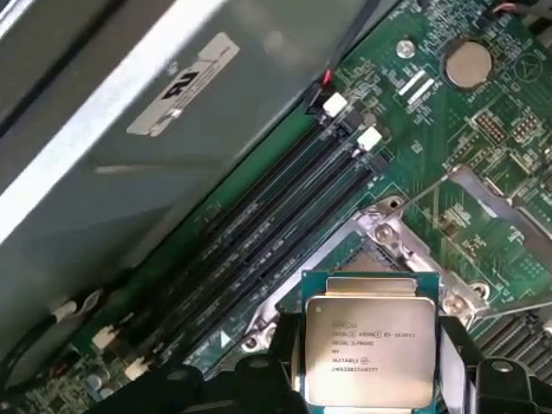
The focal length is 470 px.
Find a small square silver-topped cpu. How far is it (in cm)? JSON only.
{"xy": [370, 342], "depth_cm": 14.0}
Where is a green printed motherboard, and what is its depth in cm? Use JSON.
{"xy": [427, 114], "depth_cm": 21.1}
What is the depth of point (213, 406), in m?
0.097
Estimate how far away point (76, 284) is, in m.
0.179
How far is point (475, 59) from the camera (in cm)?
20.3
